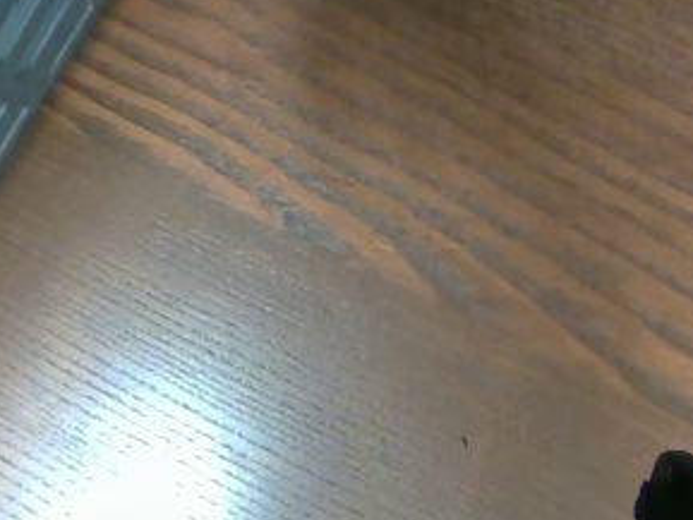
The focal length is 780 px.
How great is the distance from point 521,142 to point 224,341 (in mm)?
125

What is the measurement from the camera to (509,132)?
0.903 feet

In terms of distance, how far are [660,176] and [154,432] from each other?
198 millimetres

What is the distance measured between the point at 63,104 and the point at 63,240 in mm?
50

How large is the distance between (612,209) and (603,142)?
0.076 ft

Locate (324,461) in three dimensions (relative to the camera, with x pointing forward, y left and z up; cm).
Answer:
(28.2, 0.9, -7.2)

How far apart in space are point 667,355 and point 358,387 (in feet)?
0.349

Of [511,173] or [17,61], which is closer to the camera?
[17,61]

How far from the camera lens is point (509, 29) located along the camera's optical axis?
0.273m

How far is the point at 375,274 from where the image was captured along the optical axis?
0.911ft

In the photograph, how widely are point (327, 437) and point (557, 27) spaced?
0.164m

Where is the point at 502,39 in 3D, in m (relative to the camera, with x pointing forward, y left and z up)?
(0.273, -0.053, 0.076)

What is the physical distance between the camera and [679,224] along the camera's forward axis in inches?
10.99

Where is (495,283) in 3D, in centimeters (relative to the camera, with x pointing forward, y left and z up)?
(27.9, -5.0, -0.8)

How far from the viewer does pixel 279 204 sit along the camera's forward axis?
0.275 m

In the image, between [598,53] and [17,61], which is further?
[598,53]

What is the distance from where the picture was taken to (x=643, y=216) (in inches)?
10.97

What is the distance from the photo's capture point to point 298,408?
280mm

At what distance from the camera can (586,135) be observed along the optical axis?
0.905 ft

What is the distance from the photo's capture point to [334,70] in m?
0.272

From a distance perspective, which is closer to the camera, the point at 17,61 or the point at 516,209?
the point at 17,61
